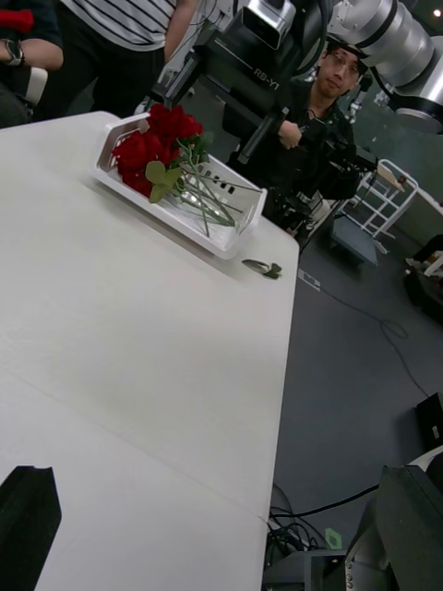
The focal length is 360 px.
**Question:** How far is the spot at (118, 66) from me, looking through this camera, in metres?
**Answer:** 1.581 m

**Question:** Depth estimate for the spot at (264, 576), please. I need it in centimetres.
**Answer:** 64.7 cm

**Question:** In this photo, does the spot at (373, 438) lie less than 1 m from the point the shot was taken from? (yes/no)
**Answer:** no

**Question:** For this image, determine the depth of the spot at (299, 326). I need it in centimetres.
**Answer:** 229.3 cm

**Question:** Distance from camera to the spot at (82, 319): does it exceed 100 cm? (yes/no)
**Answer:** no

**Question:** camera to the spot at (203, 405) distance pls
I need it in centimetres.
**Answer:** 51.8 cm

